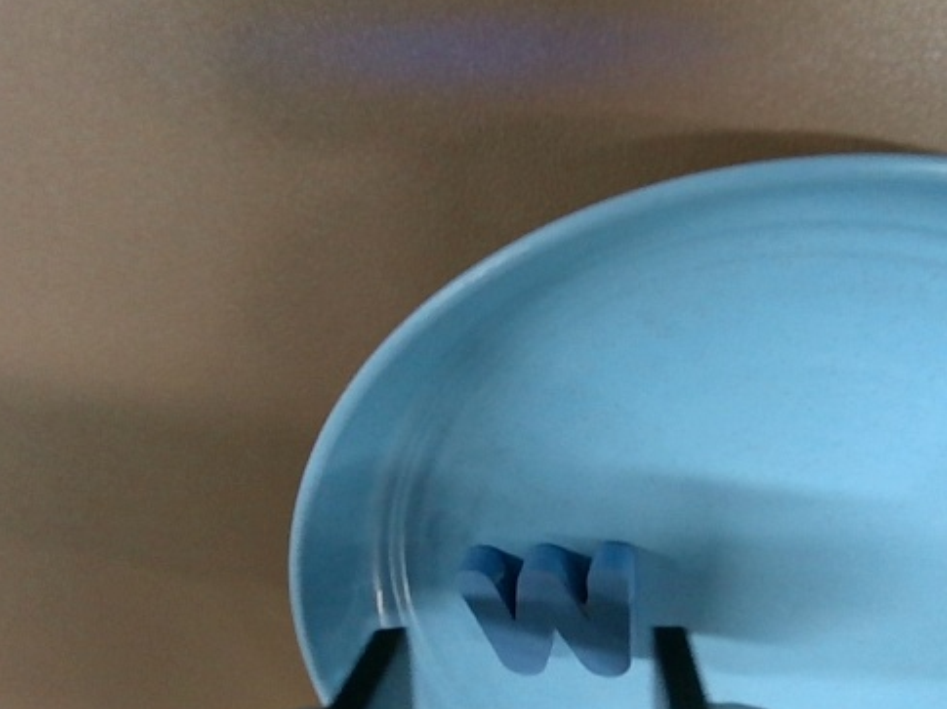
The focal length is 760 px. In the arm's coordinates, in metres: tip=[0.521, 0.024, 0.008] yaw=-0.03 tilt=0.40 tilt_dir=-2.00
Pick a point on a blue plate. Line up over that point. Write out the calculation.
Blue plate: at (891, 403)
Where the gripper would land: (532, 653)
Error right in the image ≈ 0.065 m
Error up in the image ≈ 0.064 m
Image right, in the arm's axes = (cos(yaw), sin(yaw)) = (cos(-0.03), sin(-0.03)) = (1.000, -0.030)
Image up, in the arm's axes = (-sin(yaw), cos(yaw)) = (0.030, 1.000)
Move = error right * image right + error up * image up = 0.065 * (1.000, -0.030) + 0.064 * (0.030, 1.000) = (0.067, 0.062) m
New position = tip + move = (0.521, 0.024) + (0.067, 0.062) = (0.588, 0.086) m
Length of the move = sqrt(0.067^2 + 0.062^2) = 0.091 m
Lined up before moving (within 0.02 m)? 0.091 >= 0.02, so no
